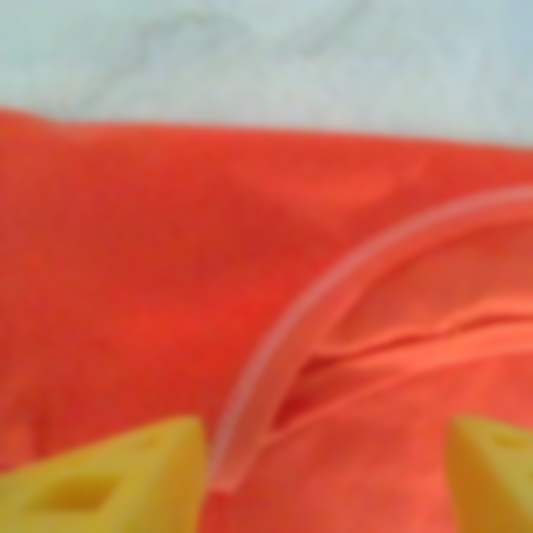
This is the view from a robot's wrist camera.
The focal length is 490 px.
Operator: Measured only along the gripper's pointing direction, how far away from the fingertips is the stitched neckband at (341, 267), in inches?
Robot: 1.9
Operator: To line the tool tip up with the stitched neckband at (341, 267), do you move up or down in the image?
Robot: up
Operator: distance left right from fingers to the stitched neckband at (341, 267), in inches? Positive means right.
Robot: 0.2
